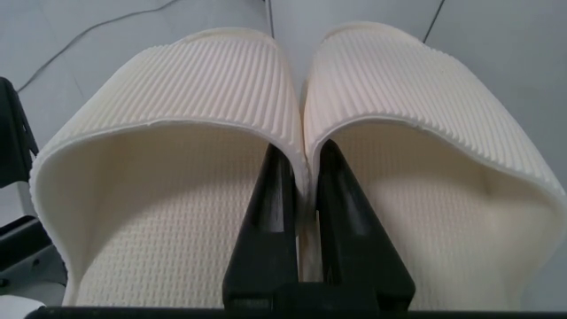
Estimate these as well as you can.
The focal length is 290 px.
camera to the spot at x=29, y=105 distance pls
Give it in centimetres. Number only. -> 82.2
